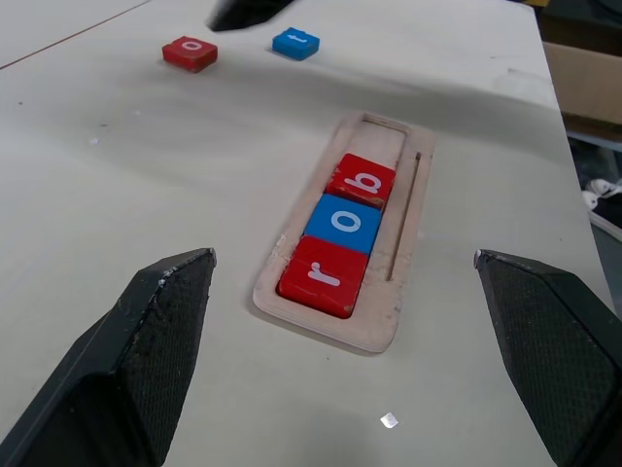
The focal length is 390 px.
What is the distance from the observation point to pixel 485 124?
0.958 feet

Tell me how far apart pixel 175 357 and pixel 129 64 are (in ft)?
0.886

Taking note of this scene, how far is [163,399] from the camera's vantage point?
0.231ft

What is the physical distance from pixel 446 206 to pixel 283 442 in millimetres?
152

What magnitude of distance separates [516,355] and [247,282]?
4.29 inches

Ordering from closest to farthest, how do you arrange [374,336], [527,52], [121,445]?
1. [121,445]
2. [374,336]
3. [527,52]

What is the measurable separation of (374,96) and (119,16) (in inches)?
9.26

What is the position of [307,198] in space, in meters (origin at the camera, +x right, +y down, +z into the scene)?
(-0.002, -0.019, 0.199)

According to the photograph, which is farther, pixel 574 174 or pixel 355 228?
pixel 574 174

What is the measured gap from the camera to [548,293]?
2.86 inches

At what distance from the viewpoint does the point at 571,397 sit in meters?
0.067

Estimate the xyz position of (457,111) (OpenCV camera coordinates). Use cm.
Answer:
(11.3, -9.8, 29.9)

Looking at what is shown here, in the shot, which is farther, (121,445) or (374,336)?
(374,336)

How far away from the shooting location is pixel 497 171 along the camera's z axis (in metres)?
0.249

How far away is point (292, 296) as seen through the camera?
0.154 meters

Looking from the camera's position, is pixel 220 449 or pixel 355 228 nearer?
pixel 220 449

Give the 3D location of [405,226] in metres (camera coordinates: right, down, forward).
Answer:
(0.048, -0.005, 0.195)

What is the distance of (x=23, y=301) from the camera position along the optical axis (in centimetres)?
14.4

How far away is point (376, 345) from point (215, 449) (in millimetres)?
67

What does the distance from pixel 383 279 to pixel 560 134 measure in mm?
233

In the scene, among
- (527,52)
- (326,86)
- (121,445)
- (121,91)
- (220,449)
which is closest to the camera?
(121,445)

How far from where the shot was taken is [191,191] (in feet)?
0.648

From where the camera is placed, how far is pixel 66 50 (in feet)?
0.903
